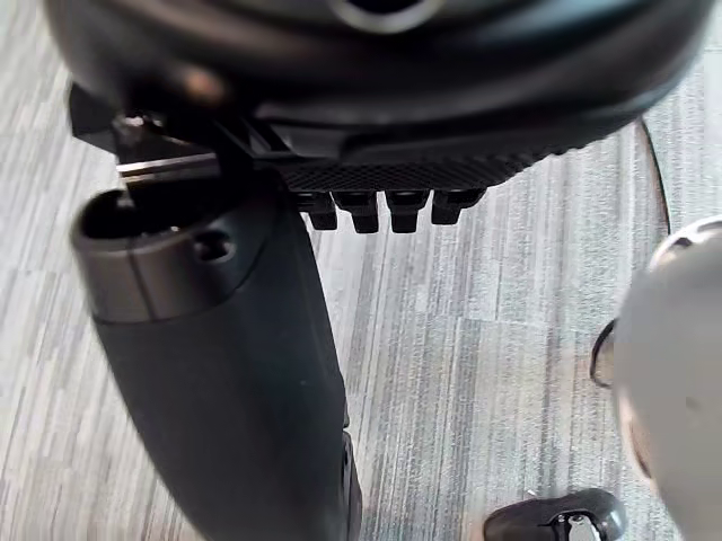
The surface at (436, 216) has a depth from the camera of 6.2 inches.
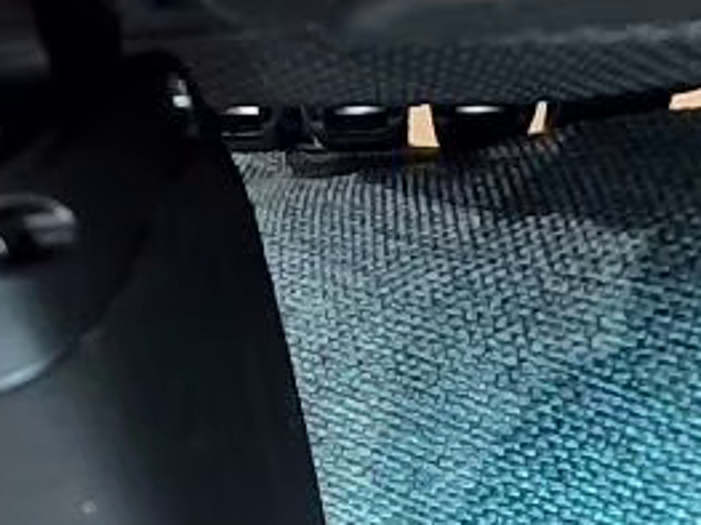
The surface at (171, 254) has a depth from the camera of 2.3 inches.
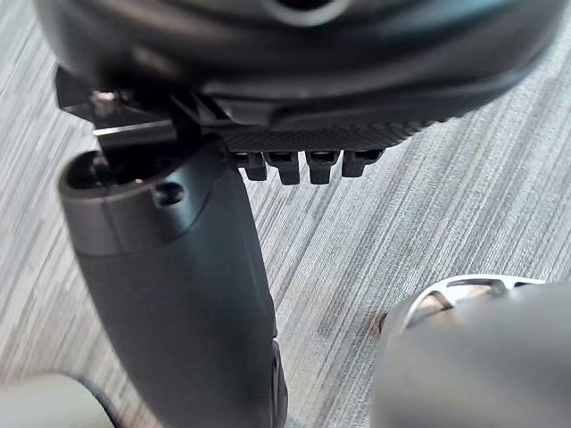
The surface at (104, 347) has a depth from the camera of 29.5 inches.
